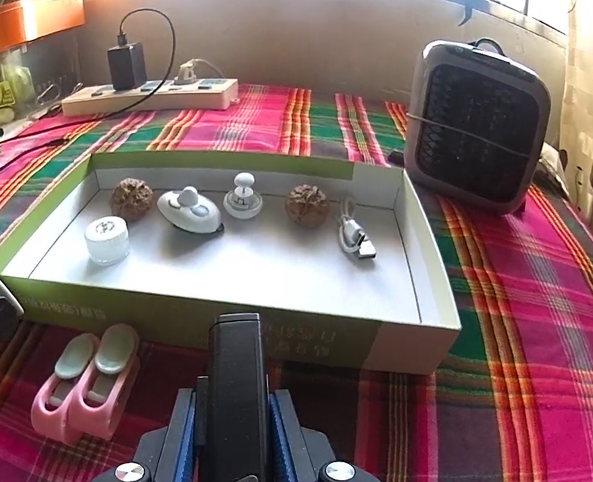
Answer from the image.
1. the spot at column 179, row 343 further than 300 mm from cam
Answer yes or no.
no
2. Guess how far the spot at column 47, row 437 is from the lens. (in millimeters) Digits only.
107
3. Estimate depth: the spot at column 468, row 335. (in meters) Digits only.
0.190
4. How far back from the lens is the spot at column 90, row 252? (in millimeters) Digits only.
201
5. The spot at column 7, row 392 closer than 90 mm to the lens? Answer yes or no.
no
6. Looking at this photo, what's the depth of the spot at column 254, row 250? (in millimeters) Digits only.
225
